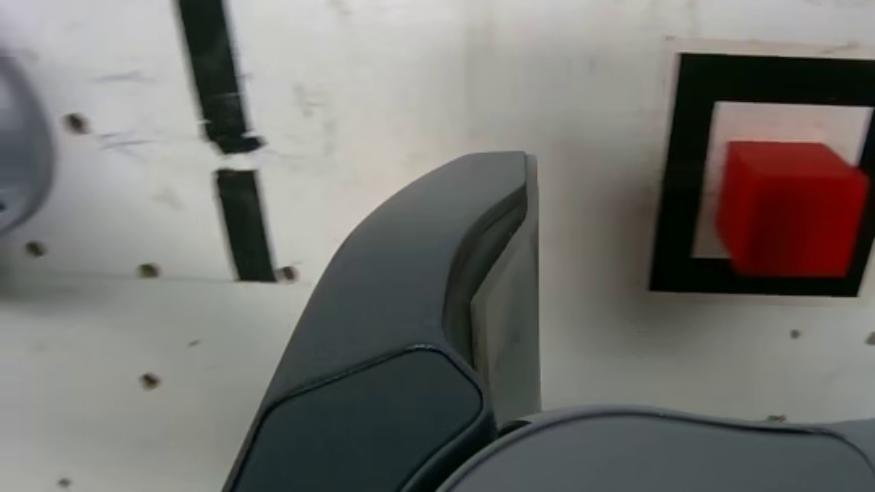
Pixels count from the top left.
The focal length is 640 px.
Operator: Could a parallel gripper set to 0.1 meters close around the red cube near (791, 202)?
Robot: Yes.
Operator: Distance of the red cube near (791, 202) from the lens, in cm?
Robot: About 22.4 centimeters.
